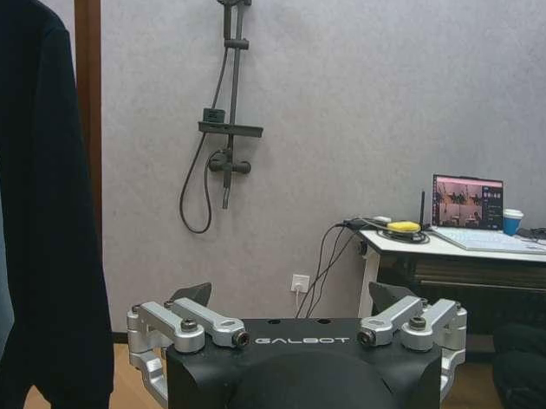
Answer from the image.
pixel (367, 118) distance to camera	4 ft.
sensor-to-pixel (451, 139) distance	5 ft.
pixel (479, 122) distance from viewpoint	5 ft.
